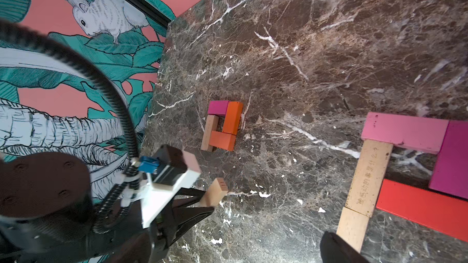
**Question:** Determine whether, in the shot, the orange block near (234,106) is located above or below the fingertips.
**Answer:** The orange block near (234,106) appears above the fingertips in the shot.

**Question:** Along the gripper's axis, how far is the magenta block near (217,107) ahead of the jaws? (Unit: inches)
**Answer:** 11.9 inches along the approach axis.

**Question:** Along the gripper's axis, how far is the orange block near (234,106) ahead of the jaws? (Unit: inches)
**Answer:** 10.7 inches along the approach axis.

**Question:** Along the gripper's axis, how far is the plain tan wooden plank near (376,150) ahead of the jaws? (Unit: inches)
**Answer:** 4.0 inches along the approach axis.

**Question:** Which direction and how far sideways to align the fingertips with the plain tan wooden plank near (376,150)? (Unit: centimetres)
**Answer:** My estimate is 15.2 centimetres right.

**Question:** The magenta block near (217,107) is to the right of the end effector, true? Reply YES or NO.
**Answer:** NO

